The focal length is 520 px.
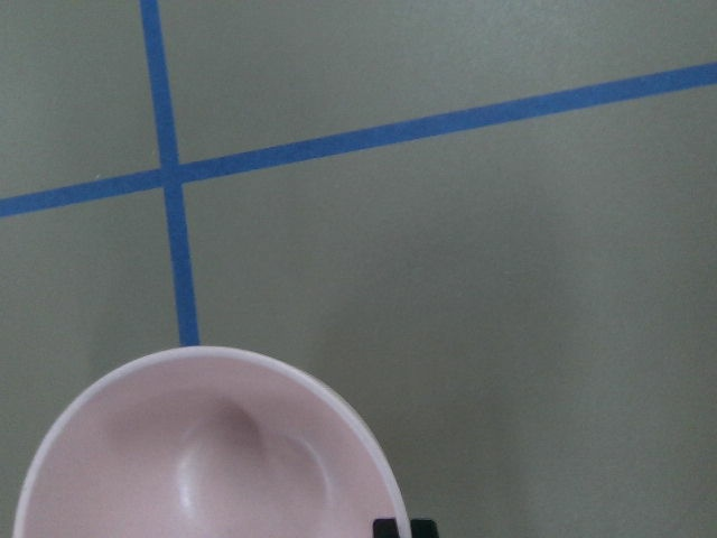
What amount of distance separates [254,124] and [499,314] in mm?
149

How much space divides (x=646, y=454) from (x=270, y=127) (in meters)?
0.226

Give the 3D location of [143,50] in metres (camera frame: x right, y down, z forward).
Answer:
(-0.112, -0.112, 0.268)

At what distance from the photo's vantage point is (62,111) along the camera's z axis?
27.2cm

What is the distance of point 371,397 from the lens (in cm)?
23.8

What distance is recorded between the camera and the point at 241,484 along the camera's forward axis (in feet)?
0.699

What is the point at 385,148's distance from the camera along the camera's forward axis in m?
0.247

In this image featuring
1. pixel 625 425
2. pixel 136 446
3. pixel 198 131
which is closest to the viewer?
pixel 136 446

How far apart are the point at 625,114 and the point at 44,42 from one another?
298 mm

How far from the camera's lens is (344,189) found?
248 millimetres

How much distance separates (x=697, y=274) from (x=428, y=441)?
0.450 ft

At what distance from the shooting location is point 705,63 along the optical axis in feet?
0.749

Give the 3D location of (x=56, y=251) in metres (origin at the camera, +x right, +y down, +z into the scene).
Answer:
(-0.156, -0.008, 0.266)

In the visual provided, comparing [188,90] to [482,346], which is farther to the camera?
[188,90]

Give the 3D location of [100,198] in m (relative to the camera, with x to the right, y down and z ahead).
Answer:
(-0.133, -0.035, 0.265)

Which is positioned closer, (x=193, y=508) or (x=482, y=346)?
(x=193, y=508)

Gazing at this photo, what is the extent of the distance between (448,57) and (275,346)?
0.160 metres

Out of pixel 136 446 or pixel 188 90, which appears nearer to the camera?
pixel 136 446

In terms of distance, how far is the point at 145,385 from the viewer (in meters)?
0.181

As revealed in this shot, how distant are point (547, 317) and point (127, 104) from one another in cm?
23.3

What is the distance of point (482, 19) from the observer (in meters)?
0.245

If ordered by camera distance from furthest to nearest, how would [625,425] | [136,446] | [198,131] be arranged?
[198,131] → [625,425] → [136,446]

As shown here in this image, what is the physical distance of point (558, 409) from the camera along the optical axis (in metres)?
0.225
